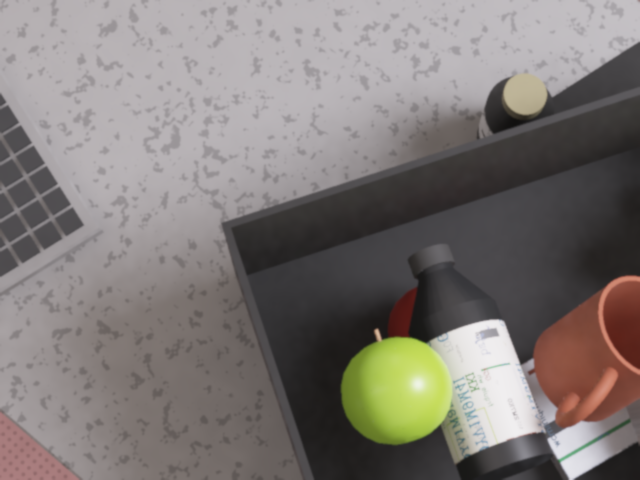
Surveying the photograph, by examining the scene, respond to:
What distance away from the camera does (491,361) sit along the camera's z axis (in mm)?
1118

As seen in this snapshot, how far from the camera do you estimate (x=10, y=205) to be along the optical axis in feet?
4.18

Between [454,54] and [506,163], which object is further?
[454,54]

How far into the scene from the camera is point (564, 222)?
4.205 ft

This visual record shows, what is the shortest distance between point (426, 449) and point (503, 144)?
24.7 centimetres

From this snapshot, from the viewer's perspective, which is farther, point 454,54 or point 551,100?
point 454,54

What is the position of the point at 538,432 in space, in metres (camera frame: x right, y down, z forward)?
(0.143, 0.126, 1.114)

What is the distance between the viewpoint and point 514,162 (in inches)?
47.34

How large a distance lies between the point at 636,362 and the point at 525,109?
0.19 metres

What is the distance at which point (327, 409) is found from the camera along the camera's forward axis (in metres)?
1.25

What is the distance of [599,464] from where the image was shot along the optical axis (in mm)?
1243

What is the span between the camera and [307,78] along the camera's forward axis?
131.2cm

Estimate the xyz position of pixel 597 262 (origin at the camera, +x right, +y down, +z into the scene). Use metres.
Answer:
(0.208, 0.017, 1.275)

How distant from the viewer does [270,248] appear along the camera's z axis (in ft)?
3.97

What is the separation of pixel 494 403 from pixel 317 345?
0.640 feet

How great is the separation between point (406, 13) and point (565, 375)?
0.35 m

